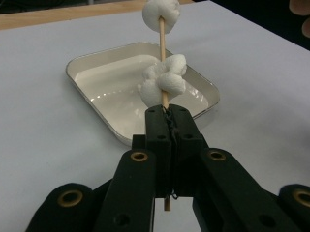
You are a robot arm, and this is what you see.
Input: I'd like the distance from the camera to the shallow white metal tray at (85, 66). In cm, please. Leave out the unit.
Output: 26.8
Input: How much distance separates the camera from the surface at (39, 103)? In cm, please. Leave out the unit.
Output: 22.3
Input: Using depth, how far is the surface at (218, 182) from the shallow white metal tray at (85, 66)? In cm, please. Leave out the unit.
Output: 24.8
